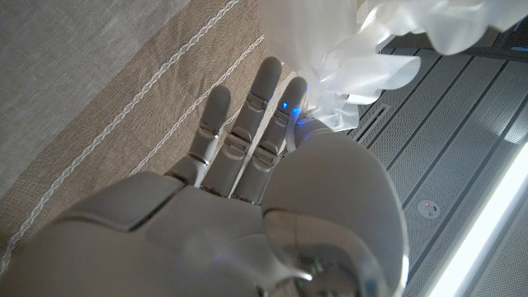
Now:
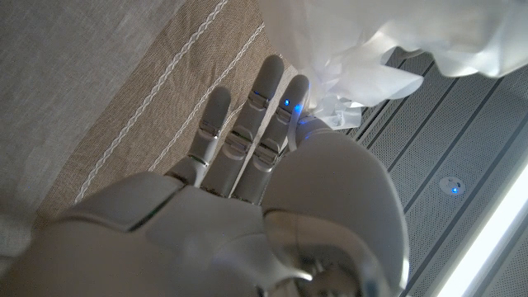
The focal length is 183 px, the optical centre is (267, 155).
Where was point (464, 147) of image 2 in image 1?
[440, 172]
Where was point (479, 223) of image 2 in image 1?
[453, 246]
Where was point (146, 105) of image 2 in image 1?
[126, 112]
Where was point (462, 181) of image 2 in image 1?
[438, 204]
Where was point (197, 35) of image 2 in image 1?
[188, 46]
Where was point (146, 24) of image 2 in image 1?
[133, 30]
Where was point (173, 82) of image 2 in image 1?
[158, 91]
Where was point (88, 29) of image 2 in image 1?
[67, 29]
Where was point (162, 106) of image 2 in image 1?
[144, 115]
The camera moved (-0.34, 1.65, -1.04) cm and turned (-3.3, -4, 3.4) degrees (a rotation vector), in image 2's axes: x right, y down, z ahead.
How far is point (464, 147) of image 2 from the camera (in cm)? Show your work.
In image 1: (440, 172)
Lens distortion: small
With the camera's turn undone = (440, 172) rotated by (3.3, 4, -3.4) degrees = (466, 151)
Shift in y = 151 - 147 = 4 px, too small to triangulate
Depth ≈ 117.5 cm
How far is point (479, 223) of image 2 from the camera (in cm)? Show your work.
In image 1: (453, 246)
Lens distortion: small, but non-square pixels can throw off triangulation
Depth ≈ 98.8 cm
